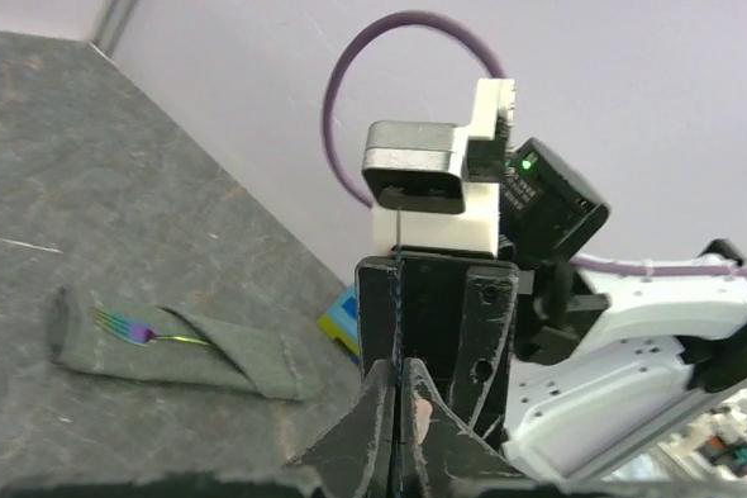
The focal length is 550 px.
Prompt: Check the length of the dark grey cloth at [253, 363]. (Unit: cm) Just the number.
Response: 25.7

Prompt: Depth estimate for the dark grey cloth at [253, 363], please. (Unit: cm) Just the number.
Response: 55.5

